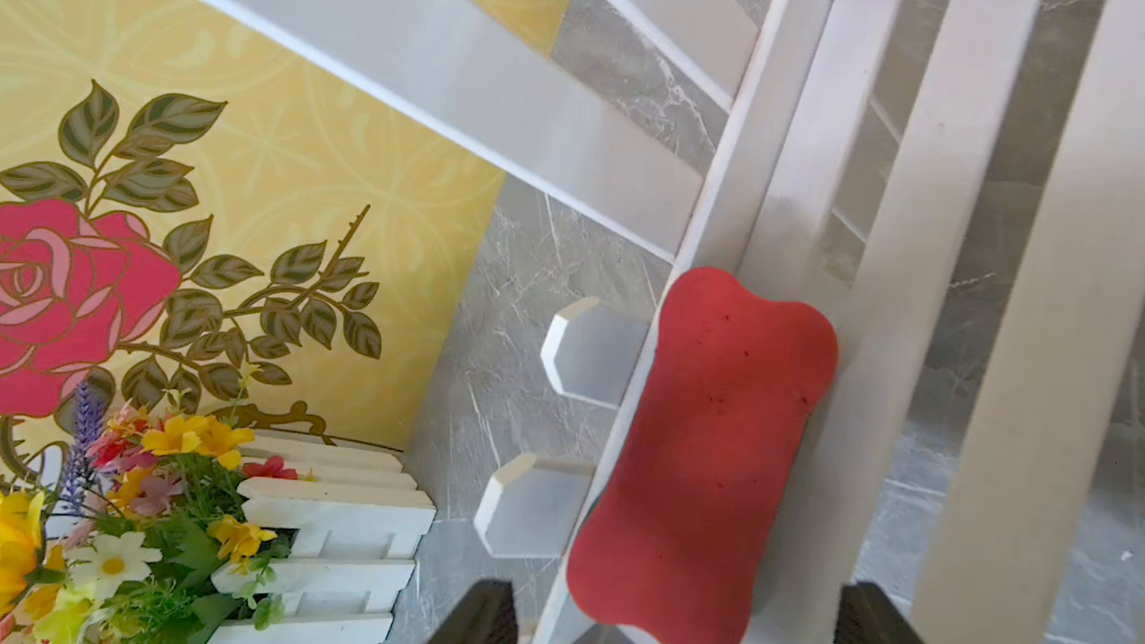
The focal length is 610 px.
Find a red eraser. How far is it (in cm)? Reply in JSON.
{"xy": [672, 539], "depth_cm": 12.3}
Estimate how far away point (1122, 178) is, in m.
0.11
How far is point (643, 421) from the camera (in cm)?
12.9
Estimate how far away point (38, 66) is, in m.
0.35
